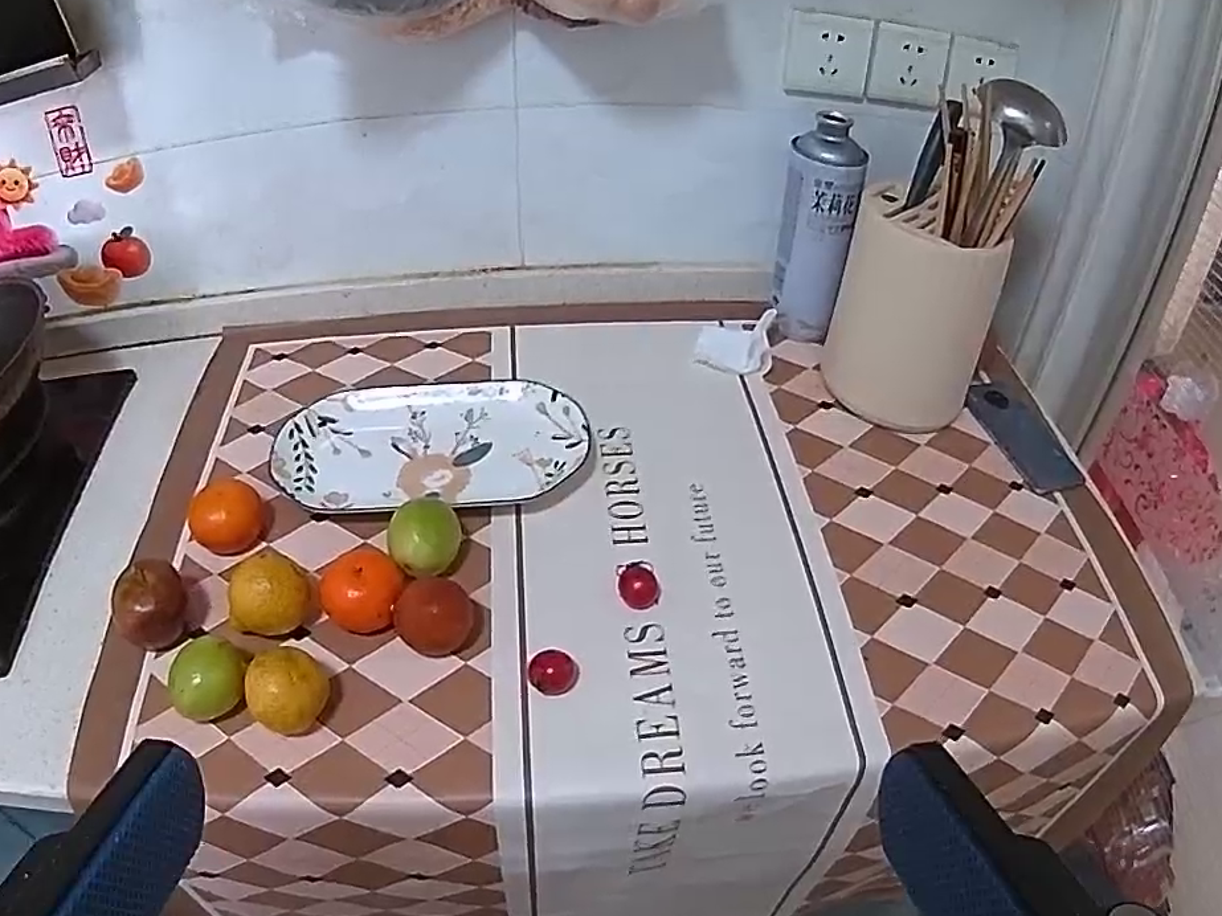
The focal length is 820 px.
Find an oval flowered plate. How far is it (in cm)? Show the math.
Pixel: (503, 442)
Opposite edges: (272, 454), (591, 439)
Size in pixels = sqrt((591 - 272)^2 + (454 - 439)^2) = 319 px
True size ≈ 28.5 cm
Distance = focal length * true size / size in pixels = 820 * 28.5 / 319 = 73.3 cm
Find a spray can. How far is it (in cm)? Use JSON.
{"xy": [826, 167], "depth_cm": 70.5}
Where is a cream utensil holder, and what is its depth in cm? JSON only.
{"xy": [915, 298], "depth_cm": 64.8}
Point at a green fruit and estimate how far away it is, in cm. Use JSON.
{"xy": [209, 663], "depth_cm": 53.3}
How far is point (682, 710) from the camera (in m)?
0.550
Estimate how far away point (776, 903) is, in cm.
67.5
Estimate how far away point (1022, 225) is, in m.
0.753
